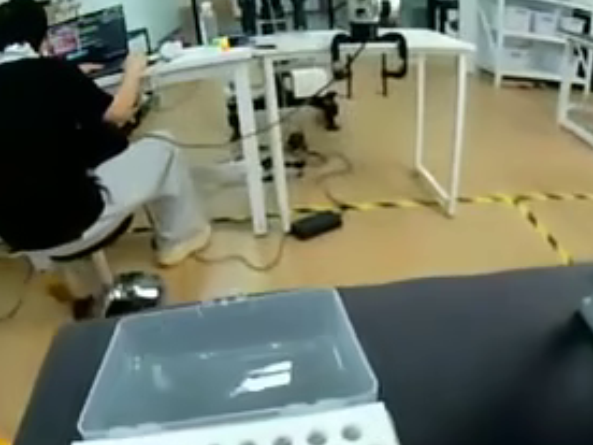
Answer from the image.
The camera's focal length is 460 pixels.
Given pixel 503,104 and pixel 237,181, return the one closer to the camera.
Answer:
pixel 237,181
Which one's nearer, pixel 497,104 or pixel 351,297?
Answer:
pixel 351,297
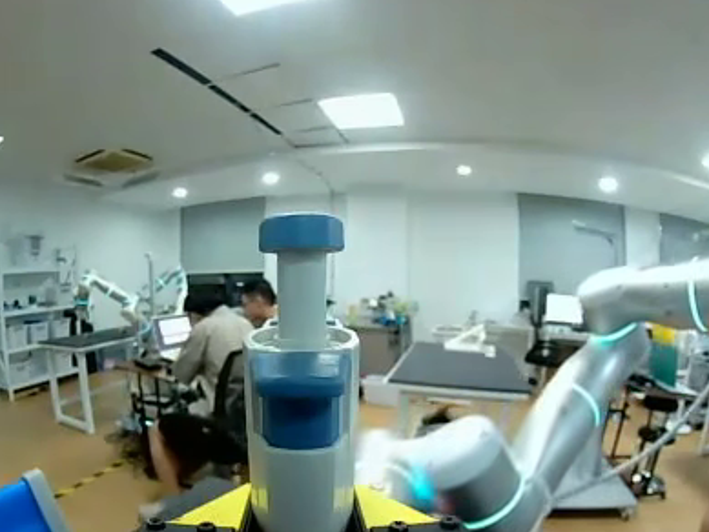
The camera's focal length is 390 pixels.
Given pixel 124,181 and pixel 396,368, return the one closer to the camera.
Answer:
pixel 396,368
Which one's nearer, pixel 562,330 or pixel 489,71?
Answer:
pixel 489,71
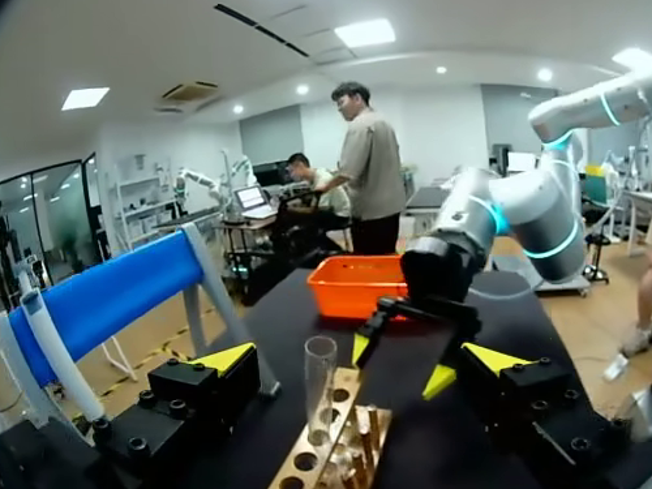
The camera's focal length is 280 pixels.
Given the orange bin at pixel 363,284 and pixel 459,121, return the one closer to the camera.
Answer:
the orange bin at pixel 363,284
Which one's nearer, pixel 446,376 or pixel 200,326?
Answer:
pixel 446,376
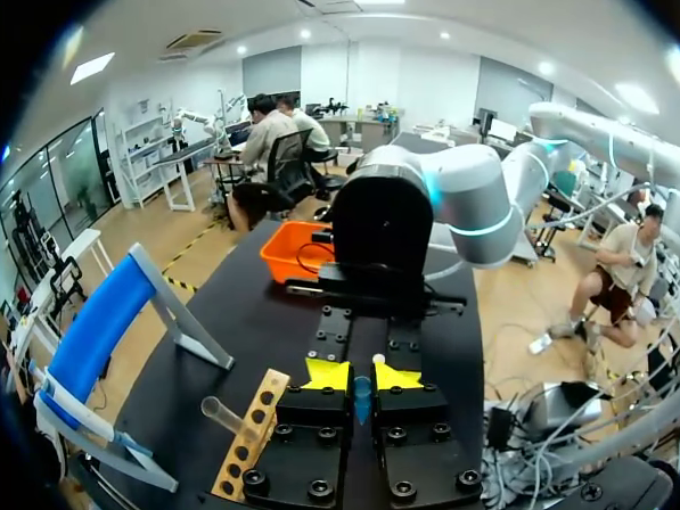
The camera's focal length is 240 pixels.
Given the tube at pixel 226,418 and pixel 484,129, return the one closer to the camera.
Answer:
the tube at pixel 226,418
Which one's nearer, pixel 360,93 or pixel 361,117?
Answer:
pixel 361,117
